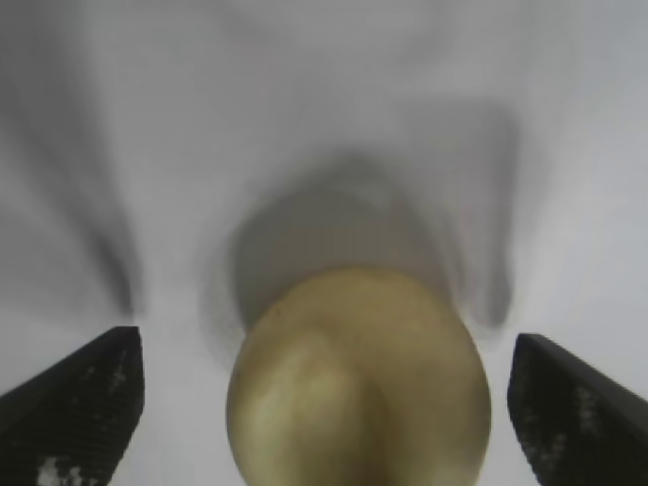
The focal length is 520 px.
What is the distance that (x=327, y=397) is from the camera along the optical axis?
10.4 cm

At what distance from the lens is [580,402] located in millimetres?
94

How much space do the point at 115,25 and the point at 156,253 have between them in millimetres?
53

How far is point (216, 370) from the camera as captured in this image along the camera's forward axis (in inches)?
5.71

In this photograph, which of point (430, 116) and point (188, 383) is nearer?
point (430, 116)

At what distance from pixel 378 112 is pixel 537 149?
0.123 feet

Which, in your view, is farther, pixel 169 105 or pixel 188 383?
pixel 188 383

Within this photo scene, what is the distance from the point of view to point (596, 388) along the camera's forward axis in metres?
0.093

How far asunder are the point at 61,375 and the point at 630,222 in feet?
0.421

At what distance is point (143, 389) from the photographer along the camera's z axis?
0.401ft

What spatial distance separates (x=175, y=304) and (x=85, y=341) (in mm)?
28

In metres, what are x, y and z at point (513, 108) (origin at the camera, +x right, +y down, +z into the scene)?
(0.041, -0.027, 0.116)

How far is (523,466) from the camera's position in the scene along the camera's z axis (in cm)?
16.3

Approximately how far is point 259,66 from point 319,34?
0.047 ft

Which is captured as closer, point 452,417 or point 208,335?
point 452,417

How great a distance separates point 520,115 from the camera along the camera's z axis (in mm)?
116

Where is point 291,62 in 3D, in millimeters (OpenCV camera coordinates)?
(-8, -36, 111)

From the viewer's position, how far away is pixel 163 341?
0.462ft

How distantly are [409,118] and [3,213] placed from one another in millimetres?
98

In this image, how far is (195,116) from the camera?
116mm

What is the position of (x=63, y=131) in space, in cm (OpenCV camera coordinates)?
(-5.9, -2.2, 11.7)
